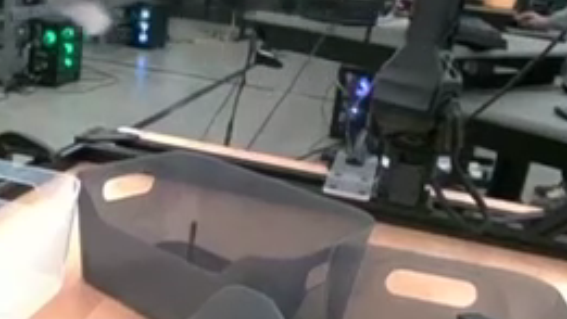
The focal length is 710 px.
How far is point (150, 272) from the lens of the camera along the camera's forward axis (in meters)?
0.476

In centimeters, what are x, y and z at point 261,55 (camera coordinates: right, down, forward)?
(-4.8, -20.3, 141.7)

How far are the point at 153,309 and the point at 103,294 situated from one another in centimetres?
5.3

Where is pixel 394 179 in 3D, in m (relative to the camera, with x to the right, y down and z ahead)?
(0.115, 0.023, 0.773)

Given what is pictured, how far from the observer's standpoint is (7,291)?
1.482 feet

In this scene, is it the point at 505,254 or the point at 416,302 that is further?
the point at 505,254

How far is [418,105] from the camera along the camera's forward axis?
717 mm

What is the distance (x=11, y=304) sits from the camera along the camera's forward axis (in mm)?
455

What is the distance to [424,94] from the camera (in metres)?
0.715

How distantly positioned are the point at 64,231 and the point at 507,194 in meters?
0.869

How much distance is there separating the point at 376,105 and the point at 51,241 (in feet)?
1.254

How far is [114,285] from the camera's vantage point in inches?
19.92

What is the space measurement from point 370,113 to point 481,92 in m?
0.535

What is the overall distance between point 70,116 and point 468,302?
371.8 cm

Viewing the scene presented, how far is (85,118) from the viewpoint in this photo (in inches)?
153.15

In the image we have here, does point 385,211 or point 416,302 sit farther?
point 385,211

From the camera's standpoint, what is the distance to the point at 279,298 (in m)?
0.439

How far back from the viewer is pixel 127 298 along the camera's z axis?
497mm

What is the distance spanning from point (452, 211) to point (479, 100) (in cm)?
47.0

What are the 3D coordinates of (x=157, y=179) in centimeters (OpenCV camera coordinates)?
(-11.0, 1.7, 60.3)
